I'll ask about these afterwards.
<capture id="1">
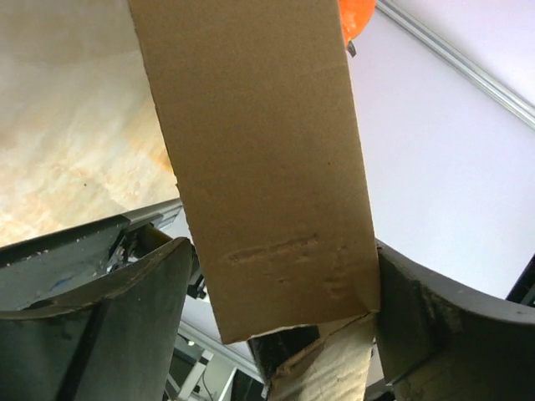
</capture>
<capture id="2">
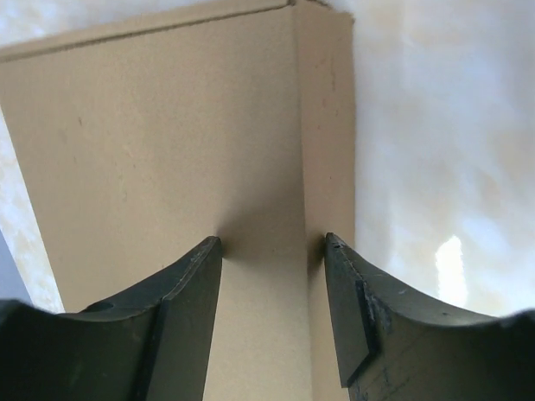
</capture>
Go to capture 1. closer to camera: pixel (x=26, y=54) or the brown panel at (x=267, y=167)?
The brown panel at (x=267, y=167).
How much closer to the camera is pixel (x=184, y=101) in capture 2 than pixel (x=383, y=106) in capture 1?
0.753 m.
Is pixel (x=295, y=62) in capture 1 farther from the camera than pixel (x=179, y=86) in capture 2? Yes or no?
No.
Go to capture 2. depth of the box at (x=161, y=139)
0.148 m.
